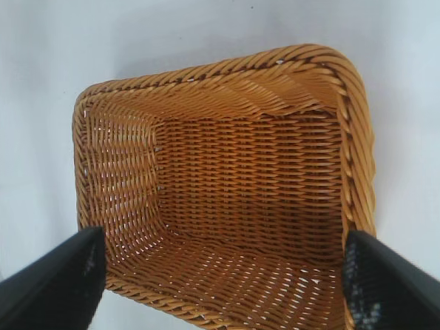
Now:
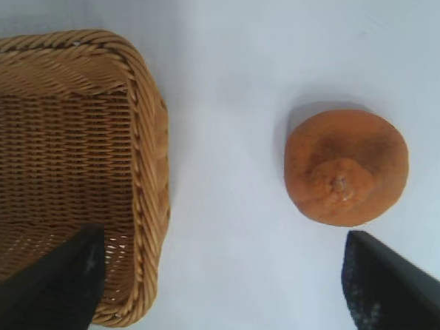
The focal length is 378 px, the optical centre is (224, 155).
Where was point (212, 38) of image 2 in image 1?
[432, 38]
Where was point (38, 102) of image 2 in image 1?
[231, 124]
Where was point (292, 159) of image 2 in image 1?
out of view
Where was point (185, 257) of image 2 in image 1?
hidden
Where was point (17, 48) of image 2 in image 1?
[221, 72]
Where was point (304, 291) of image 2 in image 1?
out of view
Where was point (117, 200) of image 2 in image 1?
[309, 228]
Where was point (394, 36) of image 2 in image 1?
out of view
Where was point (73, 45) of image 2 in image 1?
[276, 64]
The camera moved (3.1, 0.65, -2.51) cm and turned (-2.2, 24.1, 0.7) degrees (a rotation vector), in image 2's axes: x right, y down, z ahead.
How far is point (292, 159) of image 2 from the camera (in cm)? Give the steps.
Same point in image 1: out of view, so can't triangulate
Estimated depth ~ 26.3 cm
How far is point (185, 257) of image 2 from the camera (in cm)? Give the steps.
Same point in image 1: hidden, so can't triangulate
Estimated depth ~ 33.0 cm
